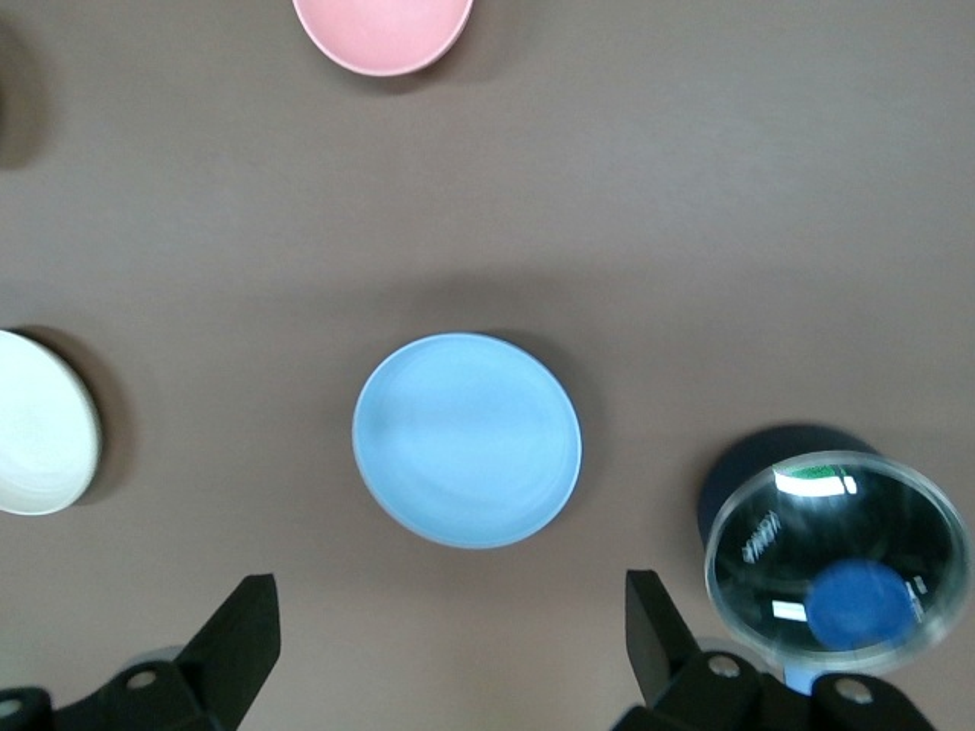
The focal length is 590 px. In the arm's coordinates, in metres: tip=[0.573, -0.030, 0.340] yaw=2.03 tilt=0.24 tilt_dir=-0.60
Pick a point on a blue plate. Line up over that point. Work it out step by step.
Blue plate: at (465, 430)
Spot straight below the gripper: (558, 348)
Offset right in the image ~ -0.079 m
Offset up in the image ~ -0.074 m
Image right, in the arm's axes = (cos(yaw), sin(yaw)) = (cos(2.03), sin(2.03)) = (-0.443, 0.896)
Image up, in the arm's axes = (-sin(yaw), cos(yaw)) = (-0.896, -0.443)
Move = offset right * image right + offset up * image up = -0.079 * (-0.443, 0.896) + (-0.074) * (-0.896, -0.443) = (0.101, -0.038) m
Target = tip + move = (0.573, -0.030) + (0.101, -0.038) = (0.674, -0.068) m
Distance to move = sqrt(0.101**2 + (-0.038)**2) = 0.108 m
Lined up already (within 0.02 m)? 0.108 >= 0.02, so no
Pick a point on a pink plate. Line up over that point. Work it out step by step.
Pink plate: at (370, 37)
Spot straight below the gripper: (558, 348)
Offset right in the image ~ -0.141 m
Offset up in the image ~ 0.237 m
Image right, in the arm's axes = (cos(yaw), sin(yaw)) = (cos(2.03), sin(2.03)) = (-0.443, 0.896)
Image up, in the arm's axes = (-sin(yaw), cos(yaw)) = (-0.896, -0.443)
Move = offset right * image right + offset up * image up = -0.141 * (-0.443, 0.896) + 0.237 * (-0.896, -0.443) = (-0.150, -0.231) m
Target = tip + move = (0.573, -0.030) + (-0.150, -0.231) = (0.423, -0.261) m
Distance to move = sqrt((-0.150)**2 + (-0.231)**2) = 0.275 m
Lined up already (within 0.02 m)? 0.275 >= 0.02, so no
